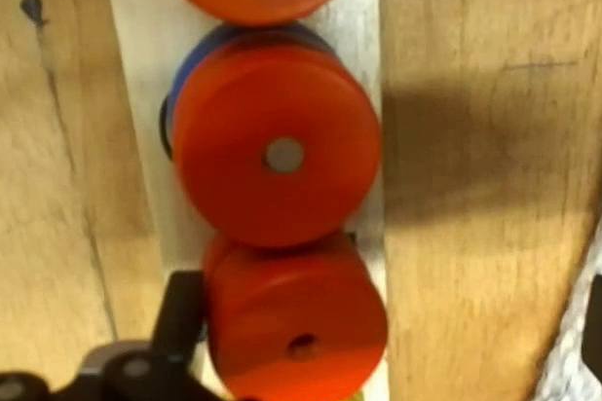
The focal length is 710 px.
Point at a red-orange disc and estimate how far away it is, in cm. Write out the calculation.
Pixel: (272, 98)
Opposite edges: (172, 141), (380, 149)
Apparent size = √((380 − 172)² + (149 − 141)²) = 208 px
Real size ≈ 3.8 cm
Depth = focal length × real size ÷ apparent size = 710 × 3.8 ÷ 208 = 13.0 cm
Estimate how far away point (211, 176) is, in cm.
12.9
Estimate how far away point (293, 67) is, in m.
0.124
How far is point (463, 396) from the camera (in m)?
0.216
